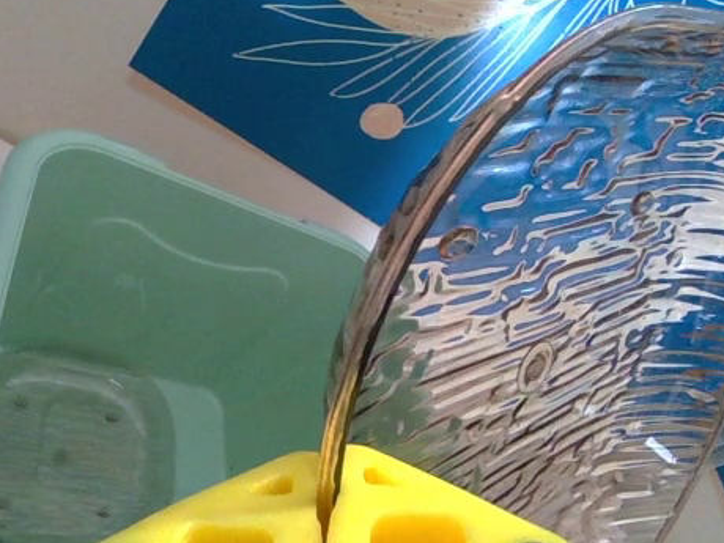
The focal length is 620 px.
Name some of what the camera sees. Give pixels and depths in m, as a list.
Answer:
- mint-green plastic bin [112,302]: 0.406 m
- translucent ribbed plate [583,285]: 0.152 m

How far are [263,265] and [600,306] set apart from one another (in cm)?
28.2

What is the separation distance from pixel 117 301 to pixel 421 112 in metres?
0.277

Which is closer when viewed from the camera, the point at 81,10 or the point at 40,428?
the point at 40,428

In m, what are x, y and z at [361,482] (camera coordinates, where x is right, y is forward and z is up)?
(0.000, 0.081, -0.027)

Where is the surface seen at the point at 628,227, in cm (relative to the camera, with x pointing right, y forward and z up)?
(6.4, 15.3, 1.1)

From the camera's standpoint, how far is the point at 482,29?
454 millimetres

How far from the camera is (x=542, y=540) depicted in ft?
0.221

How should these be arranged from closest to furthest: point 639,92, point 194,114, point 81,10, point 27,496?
1. point 639,92
2. point 27,496
3. point 81,10
4. point 194,114

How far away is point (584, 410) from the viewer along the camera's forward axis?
170mm

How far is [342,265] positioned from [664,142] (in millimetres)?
294

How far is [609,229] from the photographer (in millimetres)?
149

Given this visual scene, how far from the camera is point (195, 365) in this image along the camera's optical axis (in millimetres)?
486

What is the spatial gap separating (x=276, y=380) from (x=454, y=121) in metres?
0.252

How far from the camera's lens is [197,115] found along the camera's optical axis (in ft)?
1.641

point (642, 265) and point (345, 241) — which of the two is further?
point (345, 241)

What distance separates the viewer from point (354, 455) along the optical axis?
0.292 feet

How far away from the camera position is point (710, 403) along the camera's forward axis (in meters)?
0.195
